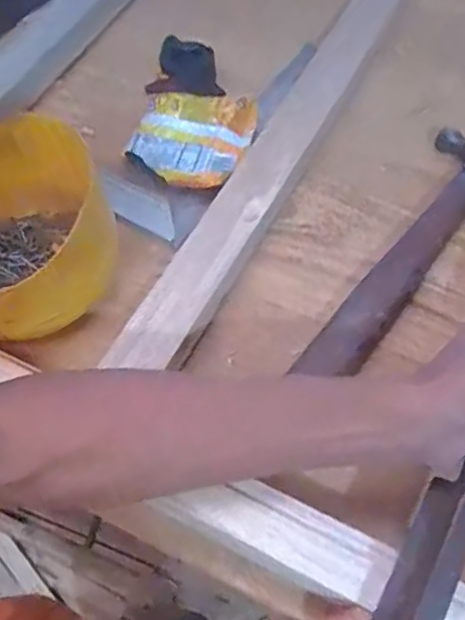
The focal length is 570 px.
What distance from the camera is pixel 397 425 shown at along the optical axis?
1.051ft

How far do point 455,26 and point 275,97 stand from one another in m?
0.23

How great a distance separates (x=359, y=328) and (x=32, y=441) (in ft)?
0.82

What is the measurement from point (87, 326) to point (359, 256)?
24.1 cm

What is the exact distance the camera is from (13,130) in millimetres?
465

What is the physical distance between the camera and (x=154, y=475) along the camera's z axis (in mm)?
321

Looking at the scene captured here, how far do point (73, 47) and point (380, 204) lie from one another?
0.38 meters

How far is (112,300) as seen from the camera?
1.601 ft

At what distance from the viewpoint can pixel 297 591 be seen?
1.200 ft

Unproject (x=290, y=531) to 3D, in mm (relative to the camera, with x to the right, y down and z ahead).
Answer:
(35, 137, 350)

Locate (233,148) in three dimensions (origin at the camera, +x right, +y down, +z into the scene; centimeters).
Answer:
(0.0, -15.1, 54.6)

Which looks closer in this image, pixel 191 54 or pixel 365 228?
pixel 365 228

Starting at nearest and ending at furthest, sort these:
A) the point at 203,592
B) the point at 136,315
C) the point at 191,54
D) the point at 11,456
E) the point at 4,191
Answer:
the point at 11,456
the point at 136,315
the point at 4,191
the point at 191,54
the point at 203,592

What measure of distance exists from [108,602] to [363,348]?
1198 millimetres

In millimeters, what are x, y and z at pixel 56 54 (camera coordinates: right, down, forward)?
(-188, -272, 618)

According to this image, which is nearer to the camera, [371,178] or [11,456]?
[11,456]

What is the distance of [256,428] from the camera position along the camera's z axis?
321mm

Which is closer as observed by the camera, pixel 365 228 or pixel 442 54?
pixel 365 228

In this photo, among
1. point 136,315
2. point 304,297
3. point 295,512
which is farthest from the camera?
point 304,297

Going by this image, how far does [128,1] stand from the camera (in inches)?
26.68

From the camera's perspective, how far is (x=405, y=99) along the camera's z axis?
1.945 feet

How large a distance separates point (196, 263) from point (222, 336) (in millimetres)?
63

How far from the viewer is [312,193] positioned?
535 mm
